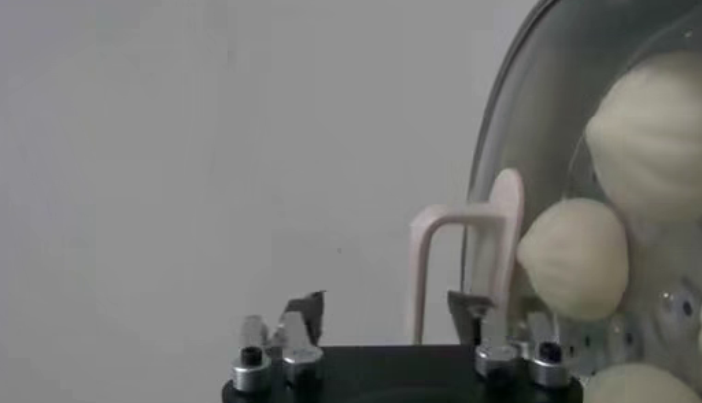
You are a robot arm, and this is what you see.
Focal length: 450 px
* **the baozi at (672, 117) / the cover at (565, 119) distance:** 0.112 metres.
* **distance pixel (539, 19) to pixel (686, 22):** 0.066 metres.
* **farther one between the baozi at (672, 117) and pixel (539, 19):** Pixel (539, 19).
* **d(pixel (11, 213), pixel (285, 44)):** 0.392 metres.
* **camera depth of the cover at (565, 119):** 0.287 metres.
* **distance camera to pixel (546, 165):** 0.308 metres.
